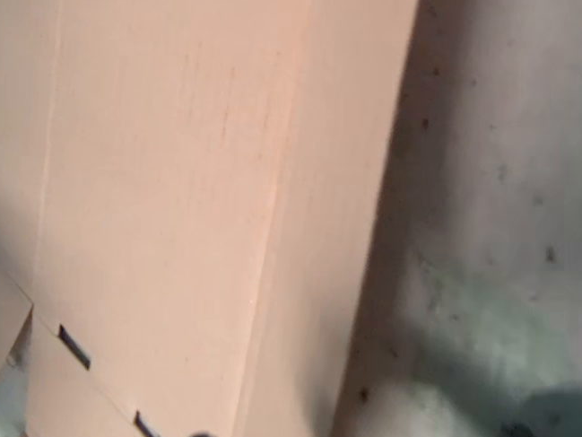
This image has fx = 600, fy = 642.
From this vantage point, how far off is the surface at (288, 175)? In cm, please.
12.4 cm
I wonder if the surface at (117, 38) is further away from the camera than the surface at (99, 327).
No
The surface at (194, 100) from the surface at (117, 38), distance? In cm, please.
3.7 cm
